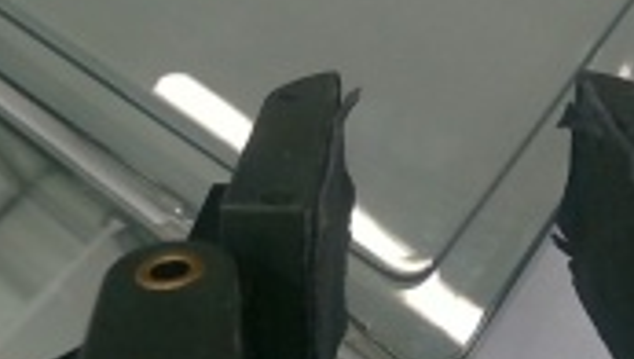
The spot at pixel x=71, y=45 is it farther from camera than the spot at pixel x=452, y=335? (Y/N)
Y.
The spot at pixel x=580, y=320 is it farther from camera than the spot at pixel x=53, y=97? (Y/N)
N.
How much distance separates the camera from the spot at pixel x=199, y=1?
7.8 in.
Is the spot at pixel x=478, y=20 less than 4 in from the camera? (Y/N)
N.
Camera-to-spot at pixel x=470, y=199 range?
6.5 in.
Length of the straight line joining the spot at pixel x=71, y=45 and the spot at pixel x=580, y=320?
5.1 in.
